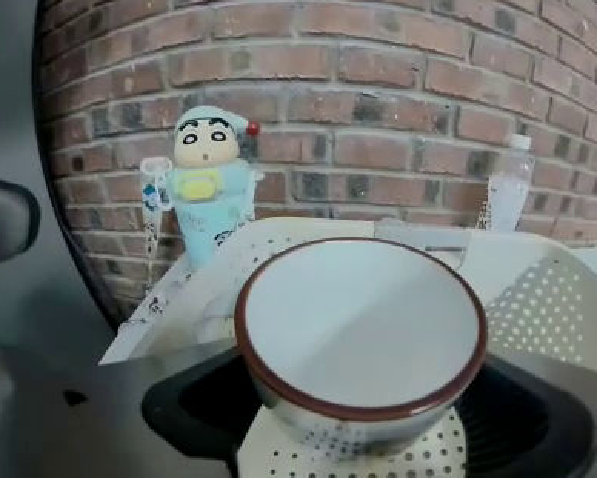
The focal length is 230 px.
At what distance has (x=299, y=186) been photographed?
350 millimetres

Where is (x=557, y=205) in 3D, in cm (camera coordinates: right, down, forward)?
(51.0, -6.6, 27.8)

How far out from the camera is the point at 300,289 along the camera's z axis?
0.10 metres

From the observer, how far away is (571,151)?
222 millimetres

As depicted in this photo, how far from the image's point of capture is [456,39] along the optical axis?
204mm

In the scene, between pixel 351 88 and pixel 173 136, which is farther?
pixel 173 136

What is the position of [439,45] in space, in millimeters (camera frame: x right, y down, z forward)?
(172, -267, 215)

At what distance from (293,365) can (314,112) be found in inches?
12.06

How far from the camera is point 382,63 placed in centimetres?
24.6

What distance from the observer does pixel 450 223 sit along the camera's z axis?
33.9 cm

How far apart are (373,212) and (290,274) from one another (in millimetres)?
280

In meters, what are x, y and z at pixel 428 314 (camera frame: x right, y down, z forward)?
(0.052, 0.032, 0.083)

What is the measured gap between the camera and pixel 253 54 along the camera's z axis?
26.8 centimetres

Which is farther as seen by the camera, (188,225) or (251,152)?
(251,152)

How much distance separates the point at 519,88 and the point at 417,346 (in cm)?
41.6

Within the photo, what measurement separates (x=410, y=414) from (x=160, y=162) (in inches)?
10.65

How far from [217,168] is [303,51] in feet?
0.67

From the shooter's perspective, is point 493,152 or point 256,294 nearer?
point 256,294

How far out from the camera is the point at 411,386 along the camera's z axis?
62 millimetres

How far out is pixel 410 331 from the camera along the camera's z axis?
8.2 cm

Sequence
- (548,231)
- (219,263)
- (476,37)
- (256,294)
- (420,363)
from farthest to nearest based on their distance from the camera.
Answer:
(548,231)
(476,37)
(219,263)
(256,294)
(420,363)

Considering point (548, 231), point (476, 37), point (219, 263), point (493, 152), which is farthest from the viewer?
point (548, 231)

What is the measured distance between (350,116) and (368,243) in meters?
0.25
